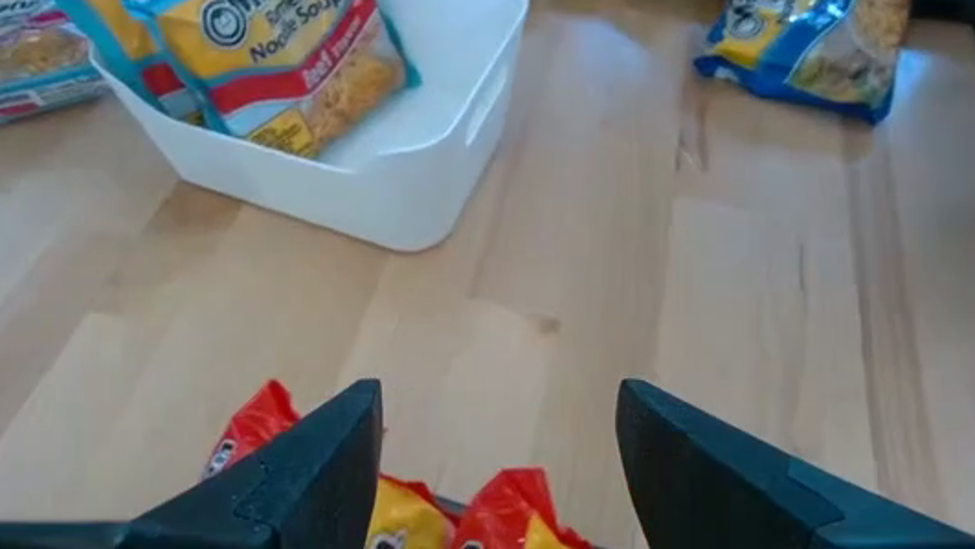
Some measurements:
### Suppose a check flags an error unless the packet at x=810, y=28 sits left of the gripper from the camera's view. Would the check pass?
no

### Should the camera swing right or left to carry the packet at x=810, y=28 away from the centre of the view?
left

